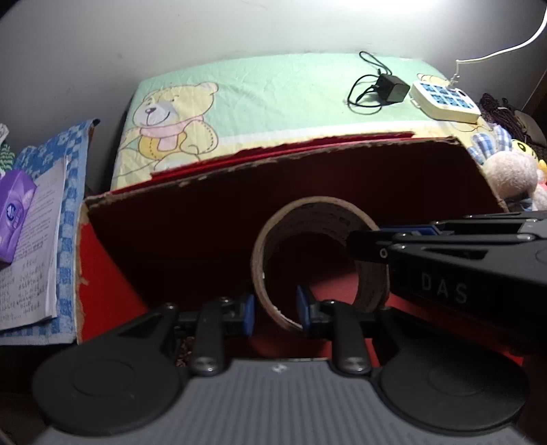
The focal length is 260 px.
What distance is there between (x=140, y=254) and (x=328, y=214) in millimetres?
151

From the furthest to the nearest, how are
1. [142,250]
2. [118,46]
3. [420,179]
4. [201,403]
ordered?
[118,46] > [420,179] > [142,250] > [201,403]

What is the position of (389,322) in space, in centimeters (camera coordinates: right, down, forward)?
(3.9, 3.4, 8.2)

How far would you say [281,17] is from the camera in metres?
0.393

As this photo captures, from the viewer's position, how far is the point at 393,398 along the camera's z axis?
45 millimetres

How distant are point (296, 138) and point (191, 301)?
0.810ft

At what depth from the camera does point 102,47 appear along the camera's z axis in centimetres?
31.0

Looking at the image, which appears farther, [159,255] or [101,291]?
[159,255]

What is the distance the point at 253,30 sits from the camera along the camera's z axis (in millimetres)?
408

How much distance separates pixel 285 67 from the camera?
0.438 meters

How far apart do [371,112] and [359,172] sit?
0.891 ft

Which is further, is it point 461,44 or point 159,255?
point 461,44

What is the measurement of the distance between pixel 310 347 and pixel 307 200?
0.440 ft

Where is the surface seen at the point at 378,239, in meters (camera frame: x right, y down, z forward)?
(0.052, 0.006, 0.131)

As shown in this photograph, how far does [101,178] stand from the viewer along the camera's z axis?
1.909ft

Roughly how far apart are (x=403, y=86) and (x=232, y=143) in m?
0.321

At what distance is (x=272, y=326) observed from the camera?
0.216 metres

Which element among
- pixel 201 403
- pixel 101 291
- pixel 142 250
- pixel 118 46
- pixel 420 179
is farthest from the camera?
pixel 118 46

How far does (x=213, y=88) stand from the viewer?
1.275 ft

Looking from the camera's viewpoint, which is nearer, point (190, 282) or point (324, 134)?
point (190, 282)

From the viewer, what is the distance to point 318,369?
0.197 feet

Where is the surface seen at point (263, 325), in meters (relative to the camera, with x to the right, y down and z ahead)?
(-0.016, 0.087, 0.216)

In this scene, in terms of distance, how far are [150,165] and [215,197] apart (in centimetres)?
20.5
